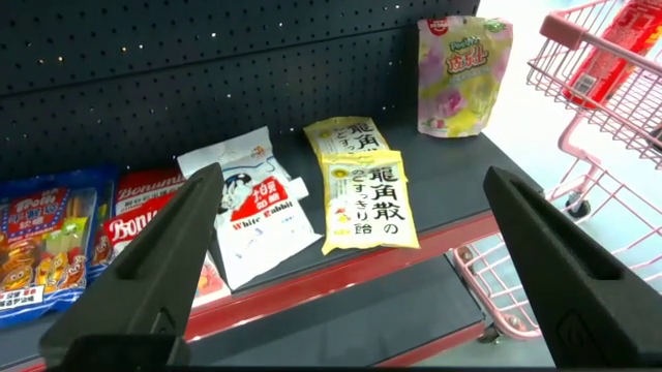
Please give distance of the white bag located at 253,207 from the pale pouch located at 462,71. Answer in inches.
16.4 inches
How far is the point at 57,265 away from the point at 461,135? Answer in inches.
25.5 inches
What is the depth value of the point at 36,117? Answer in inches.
18.4 inches
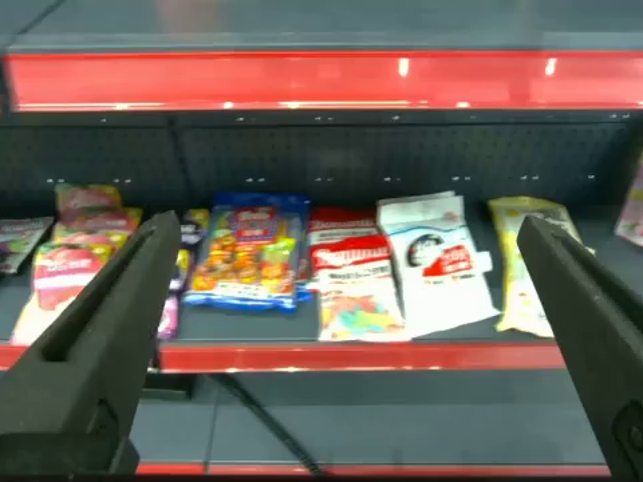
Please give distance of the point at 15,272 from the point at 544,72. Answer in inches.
30.3 inches
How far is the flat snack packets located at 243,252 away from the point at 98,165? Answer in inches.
11.8 inches
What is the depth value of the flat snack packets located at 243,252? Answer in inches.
26.9 inches
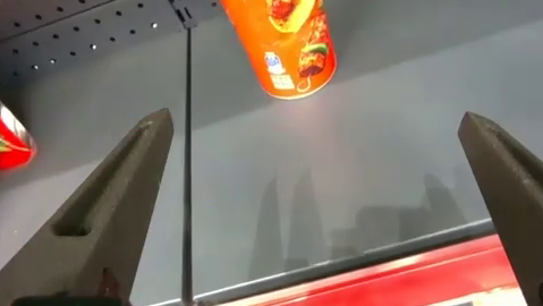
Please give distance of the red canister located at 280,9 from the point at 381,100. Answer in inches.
3.7 inches
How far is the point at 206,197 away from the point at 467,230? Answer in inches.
6.5 inches
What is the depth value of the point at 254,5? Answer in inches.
9.2 inches
